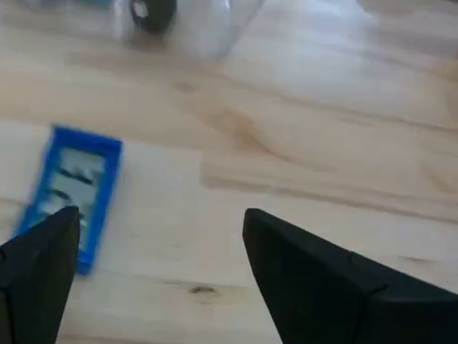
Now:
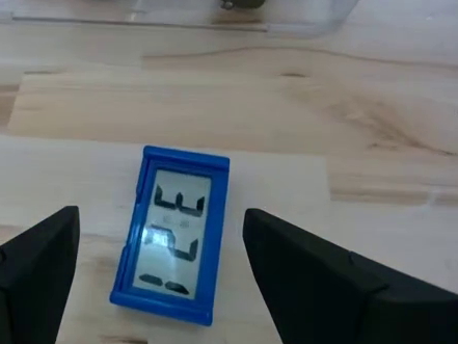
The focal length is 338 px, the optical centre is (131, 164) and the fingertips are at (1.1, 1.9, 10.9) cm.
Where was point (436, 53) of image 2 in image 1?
[289, 89]
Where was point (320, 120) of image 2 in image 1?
[200, 124]
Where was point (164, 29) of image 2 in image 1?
[86, 38]
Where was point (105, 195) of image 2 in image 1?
[11, 164]
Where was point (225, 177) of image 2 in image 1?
[116, 157]
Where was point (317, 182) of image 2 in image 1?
[190, 170]
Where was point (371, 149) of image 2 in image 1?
[233, 150]
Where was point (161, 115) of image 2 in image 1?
[72, 104]
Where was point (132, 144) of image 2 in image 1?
[42, 125]
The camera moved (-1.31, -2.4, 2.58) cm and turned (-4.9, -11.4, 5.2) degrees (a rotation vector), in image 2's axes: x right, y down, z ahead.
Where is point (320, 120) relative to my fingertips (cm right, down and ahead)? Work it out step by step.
Match in image 1: (200, 124)
Lens distortion: small
Without the rotation = (200, 124) rotated by (4.9, 11.4, -5.2) degrees = (270, 81)
Parallax in x = 270 - 320 = -50 px
Pixels from centre = 270 - 131 = 139 px
Depth = (focal length * move right - pixels from centre * move ahead) / parallax = (338 * (-1.31) - 139 * 2.58) / (-50) = (-442.78 - 358.62) / (-50) = -801.4 / (-50) = 16.0 cm
Right of the camera = (x - centre x) * depth / focal length = (320 - 131) * 16.0 / 338 = 8.9 cm
Down from the camera = (y - centre y) * depth / focal length = (120 - 164) * 16.0 / 338 = -2.1 cm
From the fingertips = (right, down, depth) - fingertips = (8.9, -2.1, 16.0) - (1.1, 1.9, 10.9) = (7.8, -4.0, 5.1) cm
Between the fingers? no
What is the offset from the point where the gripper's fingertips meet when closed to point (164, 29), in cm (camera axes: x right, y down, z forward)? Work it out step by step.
Match in image 1: (86, 38)
Lens distortion: small
Without the rotation = (86, 38) rotated by (4.9, 11.4, -5.2) degrees = (140, 7)
Parallax in x = 140 - 164 = -24 px
Pixels from centre = 140 - 131 = 9 px
Depth = (focal length * move right - pixels from centre * move ahead) / parallax = (338 * (-1.31) - 9 * 2.58) / (-24) = (-442.78 - 23.22) / (-24) = -466 / (-24) = 19.4 cm
Right of the camera = (x - centre x) * depth / focal length = (164 - 131) * 19.4 / 338 = 1.9 cm
Down from the camera = (y - centre y) * depth / focal length = (29 - 164) * 19.4 / 338 = -7.7 cm
From the fingertips = (right, down, depth) - fingertips = (1.9, -7.7, 19.4) - (1.1, 1.9, 10.9) = (0.8, -9.6, 8.5) cm
Between the fingers? no
